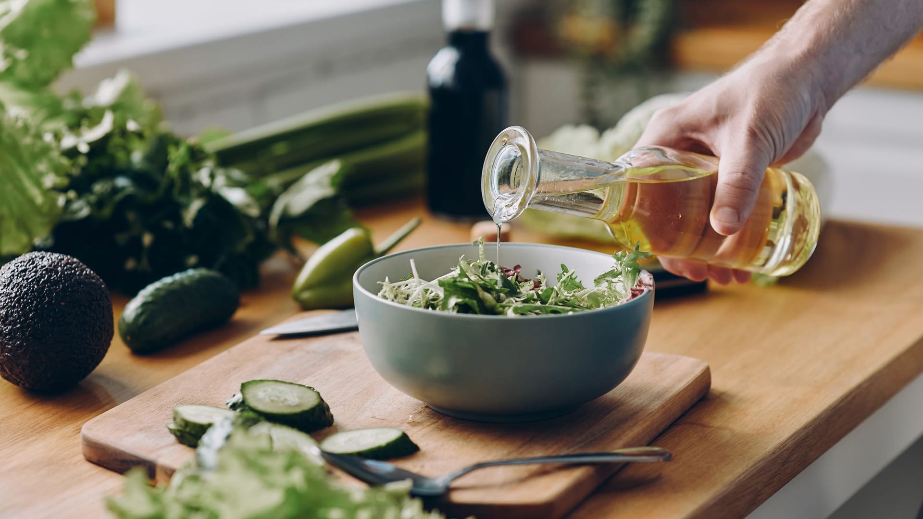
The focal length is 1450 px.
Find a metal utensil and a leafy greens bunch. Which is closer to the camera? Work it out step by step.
Metal utensil: pixel (440, 483), depth ≈ 69.0 cm
Leafy greens bunch: pixel (515, 289), depth ≈ 76.5 cm
Depths: 69.0 < 76.5
Closer to the camera: metal utensil
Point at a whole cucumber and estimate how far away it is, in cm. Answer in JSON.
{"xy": [177, 309], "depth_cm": 89.9}
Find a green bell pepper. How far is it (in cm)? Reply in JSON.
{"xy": [341, 267], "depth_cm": 98.0}
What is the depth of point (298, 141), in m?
1.171
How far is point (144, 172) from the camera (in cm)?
99.9
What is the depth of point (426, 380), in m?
0.734
